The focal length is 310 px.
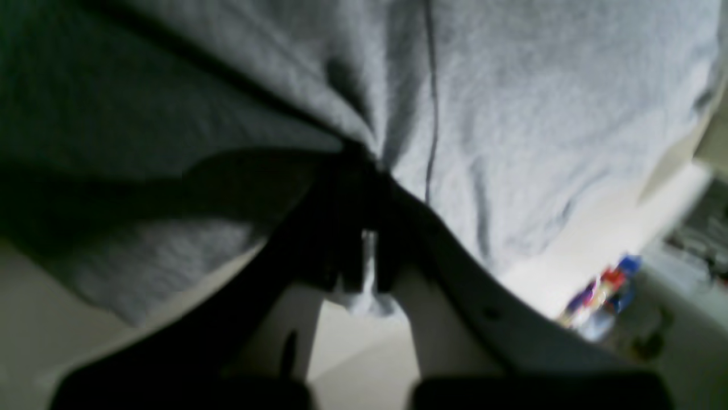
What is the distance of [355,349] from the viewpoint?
192 millimetres

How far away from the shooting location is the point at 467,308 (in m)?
0.06

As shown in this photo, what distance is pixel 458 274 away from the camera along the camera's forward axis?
6.6 centimetres

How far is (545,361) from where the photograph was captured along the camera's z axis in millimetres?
48

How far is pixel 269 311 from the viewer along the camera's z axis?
60mm

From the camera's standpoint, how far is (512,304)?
60 mm

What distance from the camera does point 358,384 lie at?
23.2 centimetres
